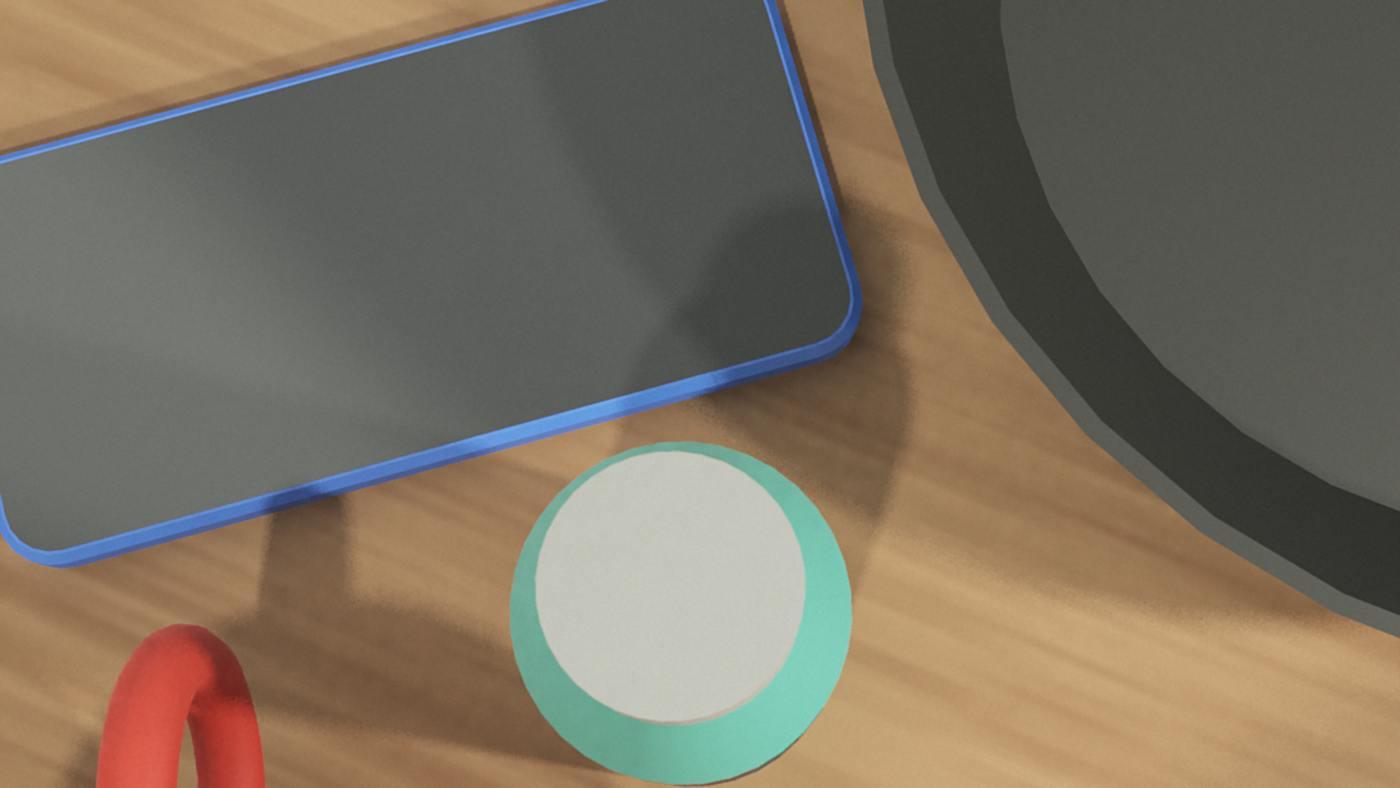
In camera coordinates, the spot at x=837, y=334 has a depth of 329 mm.
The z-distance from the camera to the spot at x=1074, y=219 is 336 mm.
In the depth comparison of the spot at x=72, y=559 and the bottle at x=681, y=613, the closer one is the bottle at x=681, y=613.
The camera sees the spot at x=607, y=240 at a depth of 333 mm.
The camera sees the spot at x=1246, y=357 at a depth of 331 mm.
